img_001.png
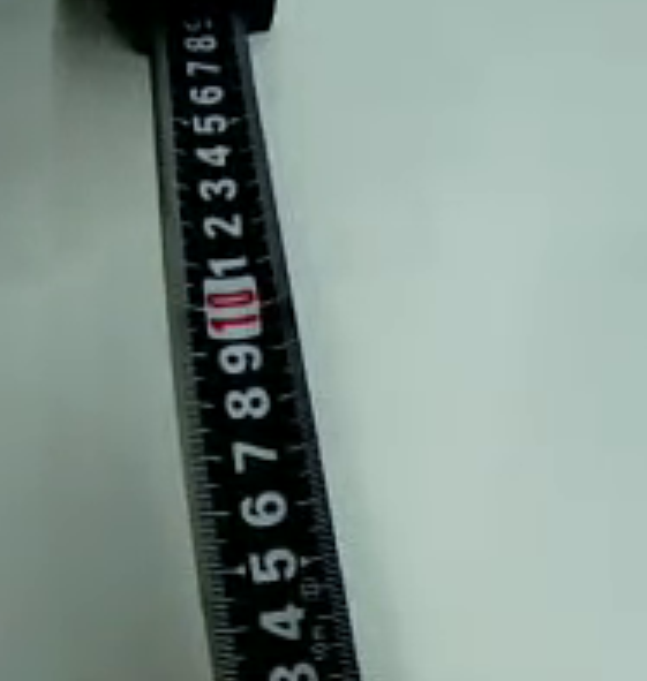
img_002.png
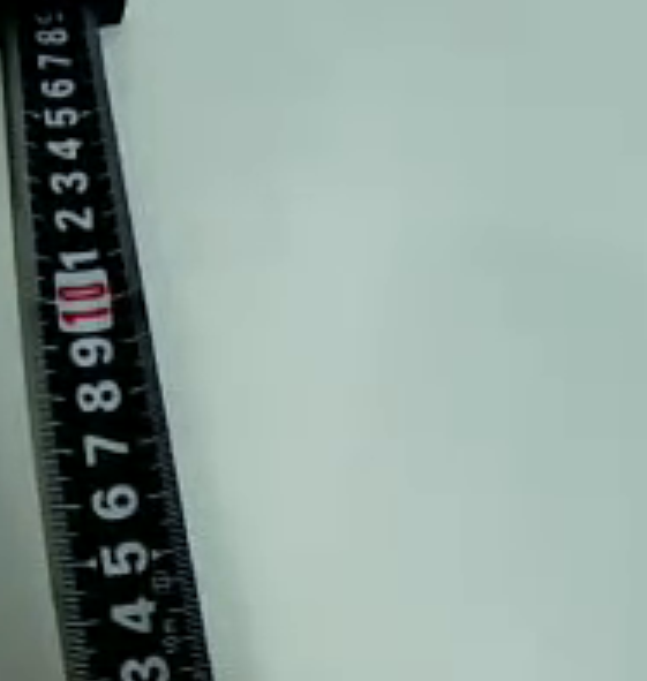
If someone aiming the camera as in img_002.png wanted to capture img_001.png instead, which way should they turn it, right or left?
left
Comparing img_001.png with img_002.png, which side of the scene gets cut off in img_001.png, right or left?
right
